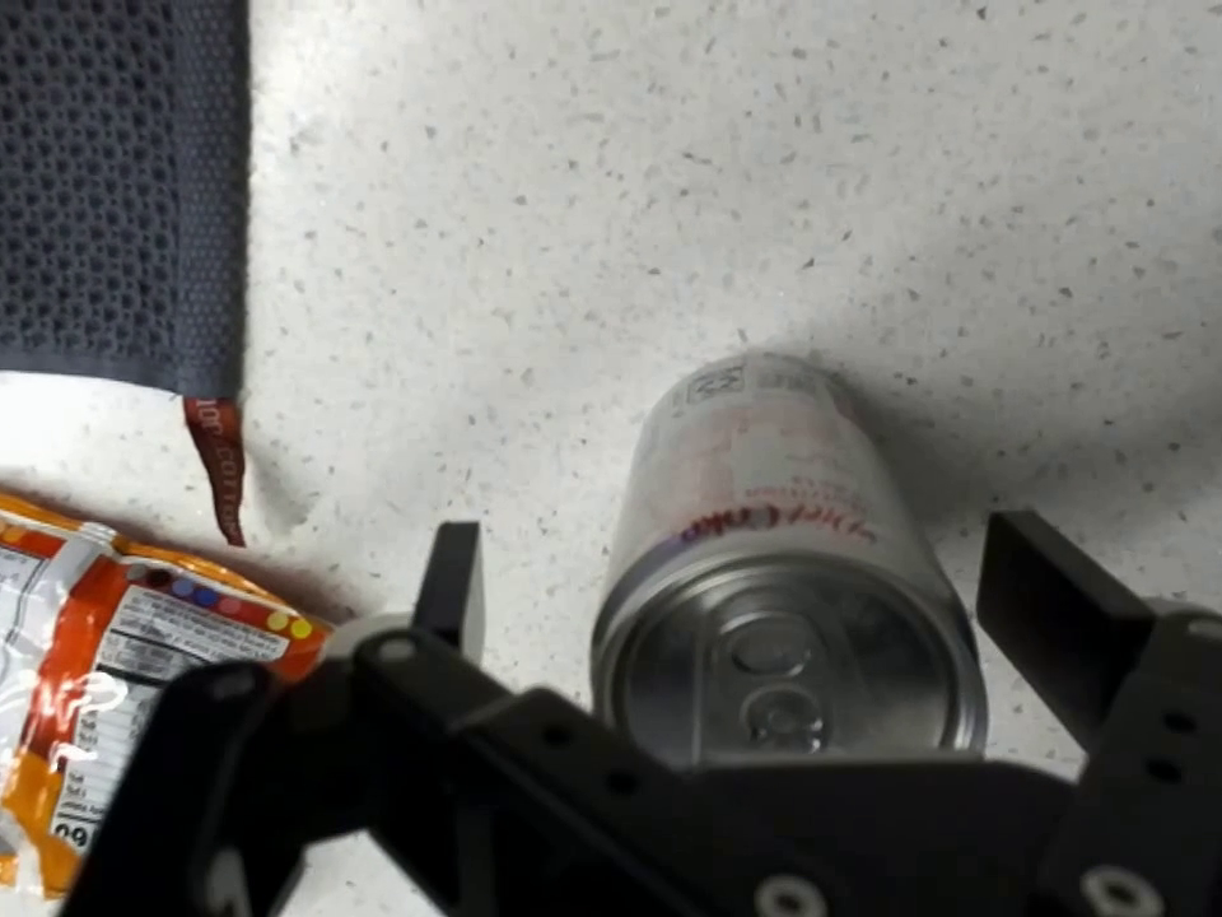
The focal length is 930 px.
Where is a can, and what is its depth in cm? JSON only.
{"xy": [774, 548], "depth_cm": 12.3}
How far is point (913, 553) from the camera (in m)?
0.130
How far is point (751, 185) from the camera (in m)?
0.199
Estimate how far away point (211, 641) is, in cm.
23.4
